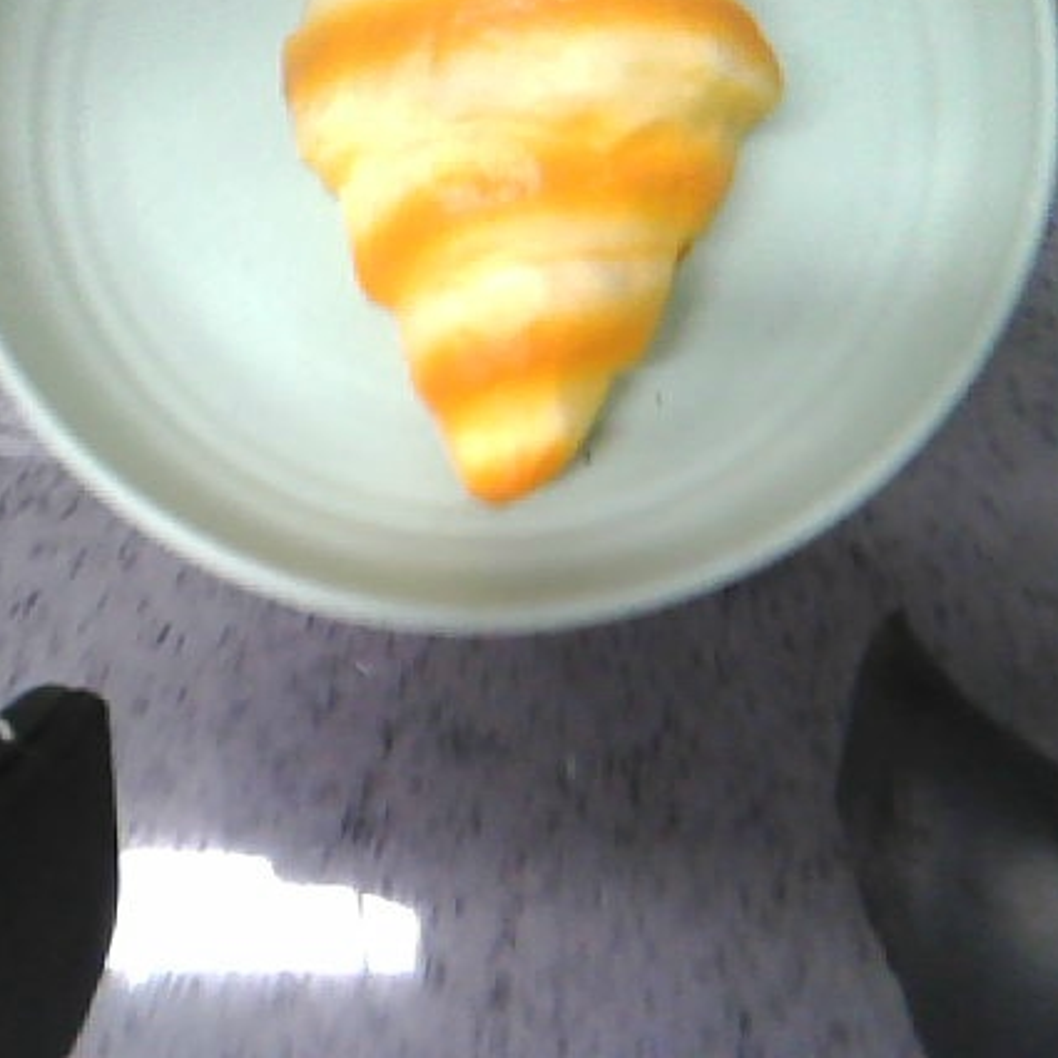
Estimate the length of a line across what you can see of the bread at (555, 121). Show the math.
Real size: about 7.5 cm
Opposite edges: (346, 228), (754, 20)
Apparent size = sqrt((754 - 346)^2 + (228 - 20)^2) = 458 px
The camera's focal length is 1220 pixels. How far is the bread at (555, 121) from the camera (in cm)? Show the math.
Distance = focal length * real size / apparent size = 1220 * 7.5 / 458 = 20.0 cm
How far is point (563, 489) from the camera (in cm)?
21.9
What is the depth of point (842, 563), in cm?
22.4
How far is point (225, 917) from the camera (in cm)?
21.5
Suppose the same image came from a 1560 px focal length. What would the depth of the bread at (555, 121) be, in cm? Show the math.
Distance = focal length * real size / apparent size = 1560 * 7.5 / 458 = 25.5 cm
